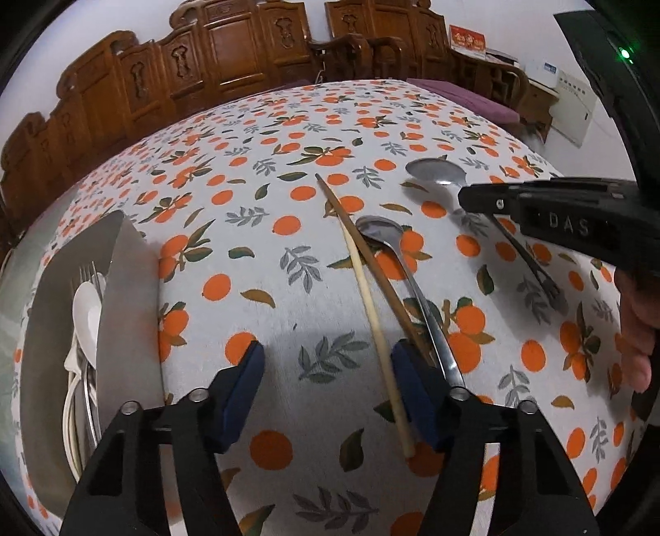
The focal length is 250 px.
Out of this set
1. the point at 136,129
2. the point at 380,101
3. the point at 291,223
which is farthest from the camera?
the point at 136,129

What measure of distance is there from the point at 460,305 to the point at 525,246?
0.095m

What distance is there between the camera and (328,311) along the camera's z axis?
0.142 metres

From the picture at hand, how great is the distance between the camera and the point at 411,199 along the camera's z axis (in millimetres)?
193

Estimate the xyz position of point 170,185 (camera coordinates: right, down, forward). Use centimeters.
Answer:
(-18.9, -11.3, 24.3)

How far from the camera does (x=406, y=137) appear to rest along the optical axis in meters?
0.265

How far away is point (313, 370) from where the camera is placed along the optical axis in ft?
0.403

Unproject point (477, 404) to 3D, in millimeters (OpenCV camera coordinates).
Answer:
(48, 40, 65)

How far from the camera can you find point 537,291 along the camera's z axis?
0.448 ft

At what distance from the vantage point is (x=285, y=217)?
188 millimetres

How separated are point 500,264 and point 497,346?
0.064 meters

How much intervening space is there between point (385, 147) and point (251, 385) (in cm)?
26.0

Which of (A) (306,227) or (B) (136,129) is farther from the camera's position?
(B) (136,129)

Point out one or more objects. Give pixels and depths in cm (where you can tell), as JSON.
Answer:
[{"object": "white spoon", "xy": [86, 307]}, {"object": "grey metal tray", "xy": [128, 313], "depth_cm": 10.9}, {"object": "small steel spoon", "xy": [381, 233], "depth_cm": 16.6}]

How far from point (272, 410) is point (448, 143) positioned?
12.87 inches

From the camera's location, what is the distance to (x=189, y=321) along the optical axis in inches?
5.59

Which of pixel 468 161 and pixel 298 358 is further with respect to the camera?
pixel 468 161

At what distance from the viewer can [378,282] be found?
150 mm
